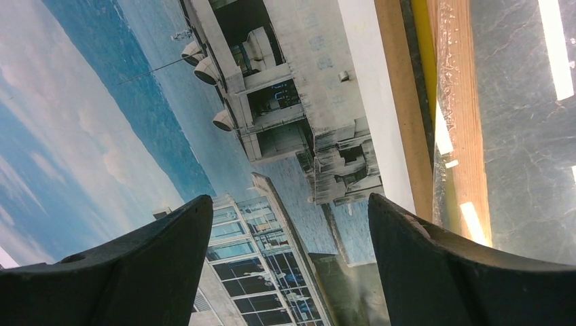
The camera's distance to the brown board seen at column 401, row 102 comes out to 14.3 centimetres.
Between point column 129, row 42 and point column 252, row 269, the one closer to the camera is point column 129, row 42.
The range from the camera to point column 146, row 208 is 18.5 centimetres.
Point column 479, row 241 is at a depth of 17.3 centimetres.
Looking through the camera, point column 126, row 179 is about 17.7 centimetres away.
